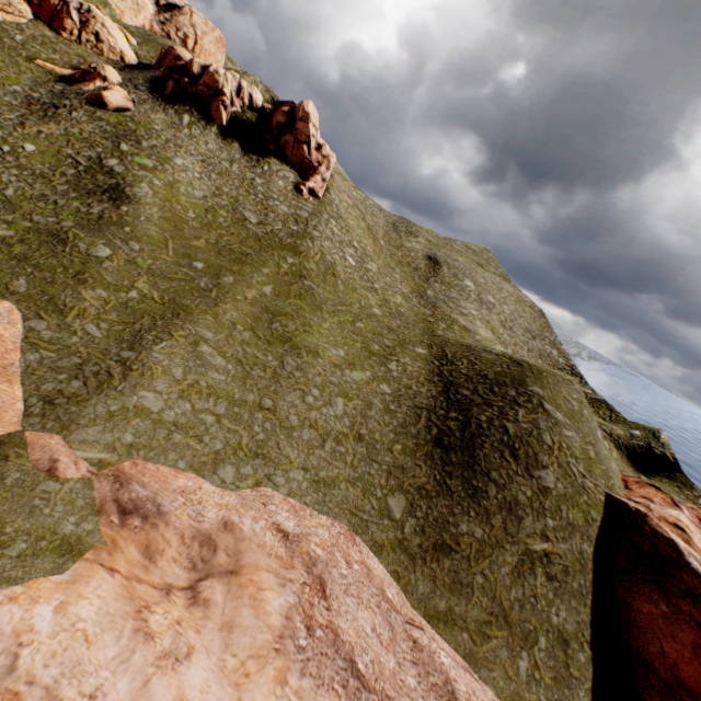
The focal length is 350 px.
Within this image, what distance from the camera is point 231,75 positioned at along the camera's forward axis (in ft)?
143

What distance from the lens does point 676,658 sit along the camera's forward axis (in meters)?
19.3

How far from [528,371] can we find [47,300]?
34.6 meters

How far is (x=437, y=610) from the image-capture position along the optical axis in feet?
59.8

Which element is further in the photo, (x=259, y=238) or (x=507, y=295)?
(x=507, y=295)

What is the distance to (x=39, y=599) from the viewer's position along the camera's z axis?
12.1 meters

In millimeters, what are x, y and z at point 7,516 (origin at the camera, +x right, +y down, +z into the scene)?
(-13103, 6332, 13375)

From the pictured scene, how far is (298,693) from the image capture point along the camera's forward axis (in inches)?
494

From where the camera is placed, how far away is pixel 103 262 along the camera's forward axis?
24.9 meters

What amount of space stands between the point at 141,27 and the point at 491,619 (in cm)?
10249

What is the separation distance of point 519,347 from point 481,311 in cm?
817

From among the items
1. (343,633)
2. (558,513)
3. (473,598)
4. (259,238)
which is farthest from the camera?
(259,238)

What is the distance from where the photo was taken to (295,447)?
21406mm

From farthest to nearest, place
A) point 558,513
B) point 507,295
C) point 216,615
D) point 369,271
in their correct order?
point 507,295 > point 369,271 > point 558,513 > point 216,615

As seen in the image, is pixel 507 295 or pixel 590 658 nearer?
pixel 590 658

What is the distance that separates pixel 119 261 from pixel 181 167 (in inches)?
645

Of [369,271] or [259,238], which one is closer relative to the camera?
[259,238]

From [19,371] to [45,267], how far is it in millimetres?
8924

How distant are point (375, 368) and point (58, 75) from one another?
50.6m

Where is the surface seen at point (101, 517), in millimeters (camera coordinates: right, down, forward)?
(-10459, 7011, 14711)

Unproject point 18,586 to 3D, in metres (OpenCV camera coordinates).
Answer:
(-11.65, 8.27, 12.28)

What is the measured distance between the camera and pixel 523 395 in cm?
2766

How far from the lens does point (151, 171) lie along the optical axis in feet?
109
